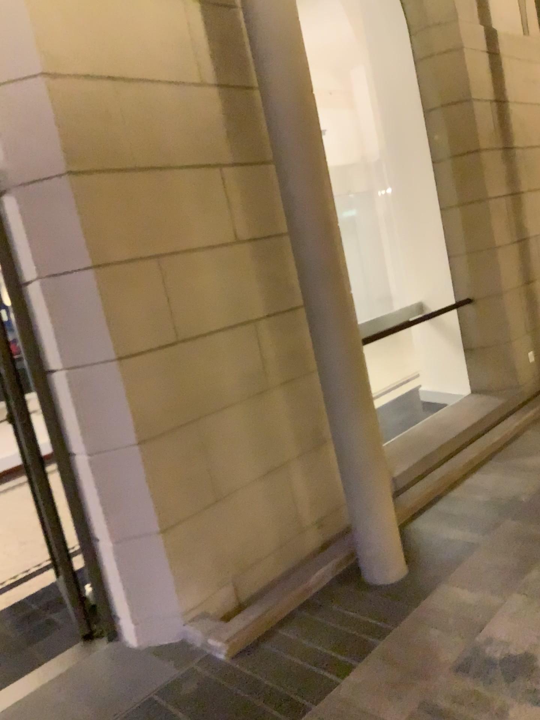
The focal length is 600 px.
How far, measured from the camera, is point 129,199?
265cm

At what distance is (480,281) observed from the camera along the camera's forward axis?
4.97m

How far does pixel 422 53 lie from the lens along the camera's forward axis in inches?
187

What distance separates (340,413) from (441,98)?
322cm

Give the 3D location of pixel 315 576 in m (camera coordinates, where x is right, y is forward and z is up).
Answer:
(0.22, 2.92, -1.09)

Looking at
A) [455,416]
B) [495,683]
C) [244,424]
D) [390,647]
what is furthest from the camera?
[455,416]

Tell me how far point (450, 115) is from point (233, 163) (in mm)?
2515

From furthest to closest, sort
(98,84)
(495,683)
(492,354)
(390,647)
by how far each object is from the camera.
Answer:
(492,354), (98,84), (390,647), (495,683)

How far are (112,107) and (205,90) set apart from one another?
562 millimetres

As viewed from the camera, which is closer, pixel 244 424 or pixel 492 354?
pixel 244 424

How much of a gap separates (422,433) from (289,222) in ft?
7.87

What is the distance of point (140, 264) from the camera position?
2.68 meters

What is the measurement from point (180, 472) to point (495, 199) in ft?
11.6

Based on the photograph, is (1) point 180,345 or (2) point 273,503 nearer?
(1) point 180,345

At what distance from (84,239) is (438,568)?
2.18 meters

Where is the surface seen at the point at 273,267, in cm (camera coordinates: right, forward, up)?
(2, 324, 46)

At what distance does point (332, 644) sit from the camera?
2465 millimetres

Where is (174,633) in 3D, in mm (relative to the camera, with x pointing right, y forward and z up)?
(-424, 2715, -1263)

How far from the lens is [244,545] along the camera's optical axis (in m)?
3.01

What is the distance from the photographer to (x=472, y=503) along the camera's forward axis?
134 inches

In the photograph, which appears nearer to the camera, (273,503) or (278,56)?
(278,56)

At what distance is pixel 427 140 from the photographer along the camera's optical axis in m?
4.92

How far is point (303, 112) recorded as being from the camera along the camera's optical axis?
257 centimetres
